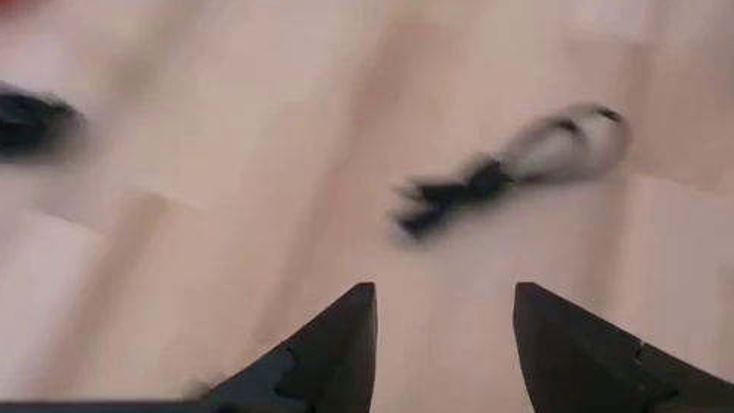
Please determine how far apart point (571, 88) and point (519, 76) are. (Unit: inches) ~1.1 inches.
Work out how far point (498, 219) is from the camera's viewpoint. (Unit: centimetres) ~22.4 centimetres.
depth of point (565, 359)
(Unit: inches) ~3.0 inches.
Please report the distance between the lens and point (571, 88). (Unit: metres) ~0.247 metres.
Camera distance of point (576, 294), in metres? ~0.206 metres.
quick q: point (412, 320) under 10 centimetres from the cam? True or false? False.
